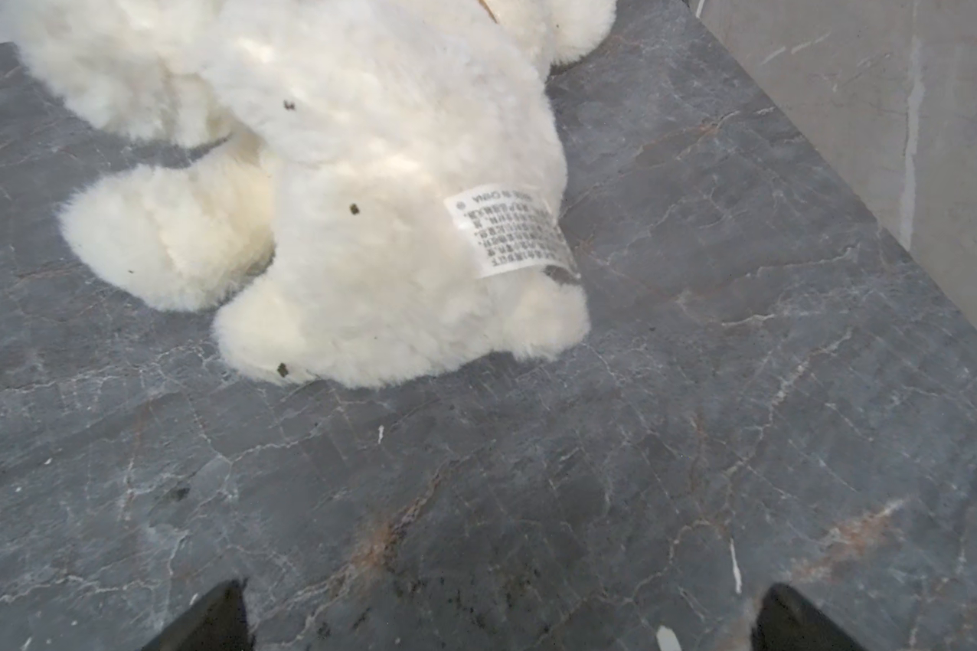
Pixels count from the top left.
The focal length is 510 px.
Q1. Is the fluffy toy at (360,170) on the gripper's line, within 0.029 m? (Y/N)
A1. N

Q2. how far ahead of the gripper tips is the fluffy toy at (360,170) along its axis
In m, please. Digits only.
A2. 0.064

